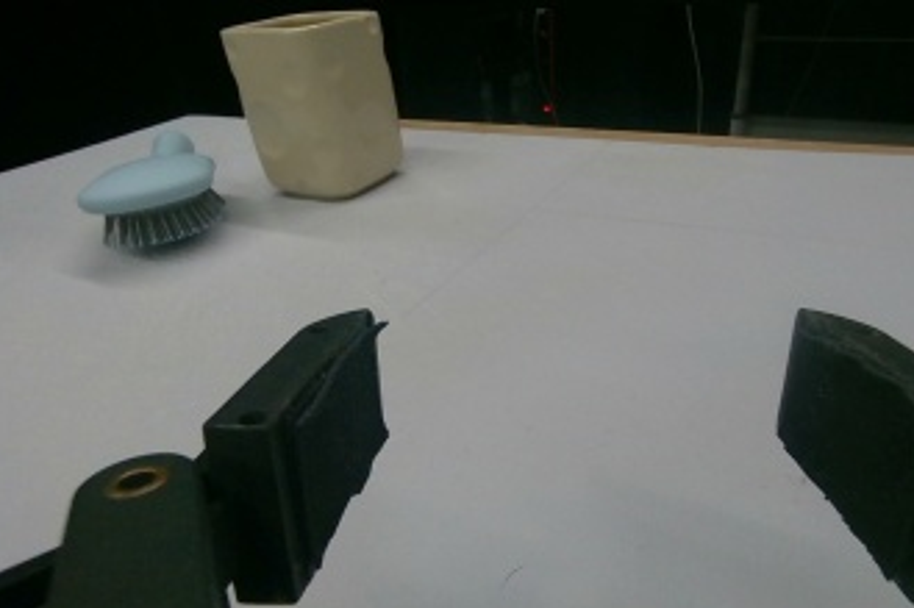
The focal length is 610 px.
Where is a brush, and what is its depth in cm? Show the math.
Pixel: (154, 201)
Edge pixels: (130, 162), (182, 237)
Size in pixels = √((182 - 130)² + (237 - 162)²) = 91 px
Real size ≈ 5.3 cm
Distance = focal length · real size / size in pixels = 610 · 5.3 / 91 = 35.5 cm
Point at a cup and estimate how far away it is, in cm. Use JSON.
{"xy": [306, 59], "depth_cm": 35.5}
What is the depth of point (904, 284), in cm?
26.6
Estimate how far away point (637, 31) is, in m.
1.536
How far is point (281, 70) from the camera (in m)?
0.361
